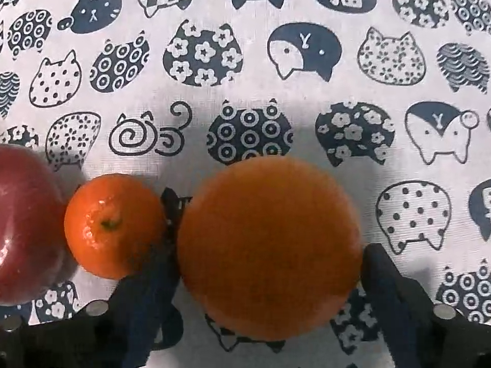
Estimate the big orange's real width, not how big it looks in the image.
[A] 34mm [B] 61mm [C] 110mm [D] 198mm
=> [B] 61mm
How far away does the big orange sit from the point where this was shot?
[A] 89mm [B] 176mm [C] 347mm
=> [A] 89mm
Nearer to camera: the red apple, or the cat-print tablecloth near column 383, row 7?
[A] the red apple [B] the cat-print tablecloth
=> [A] the red apple
